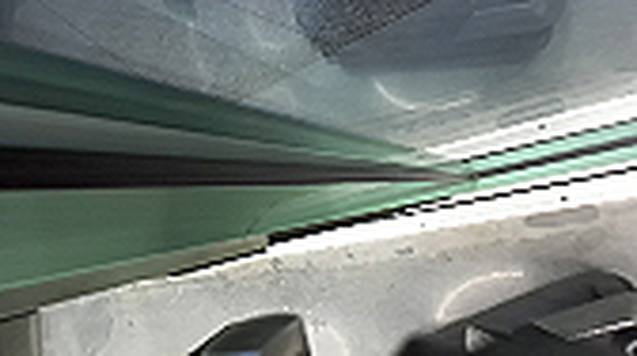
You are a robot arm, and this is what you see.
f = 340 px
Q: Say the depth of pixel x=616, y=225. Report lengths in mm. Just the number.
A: 831
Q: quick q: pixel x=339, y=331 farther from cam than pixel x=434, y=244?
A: yes
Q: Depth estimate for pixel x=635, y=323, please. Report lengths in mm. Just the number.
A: 645
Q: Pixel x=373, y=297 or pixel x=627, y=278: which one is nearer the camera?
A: pixel x=627, y=278
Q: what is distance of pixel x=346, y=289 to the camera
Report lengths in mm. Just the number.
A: 1236
